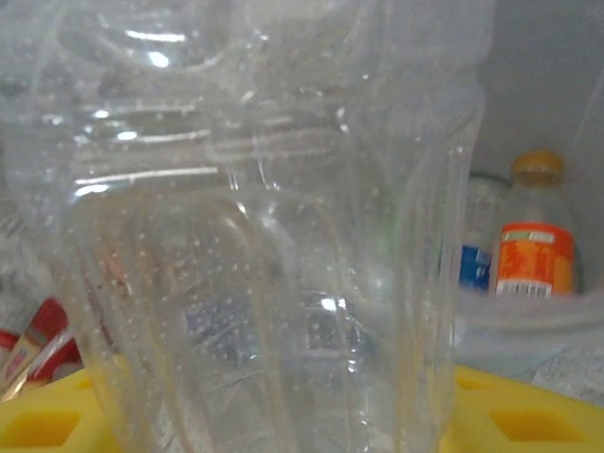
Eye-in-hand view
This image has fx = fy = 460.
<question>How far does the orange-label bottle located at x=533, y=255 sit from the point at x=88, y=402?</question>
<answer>34.9 centimetres.</answer>
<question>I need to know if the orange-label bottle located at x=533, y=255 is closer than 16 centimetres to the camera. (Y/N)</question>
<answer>N.</answer>
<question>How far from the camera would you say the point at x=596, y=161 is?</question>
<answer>35.0 centimetres.</answer>
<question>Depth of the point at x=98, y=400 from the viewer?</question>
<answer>7.4 centimetres.</answer>
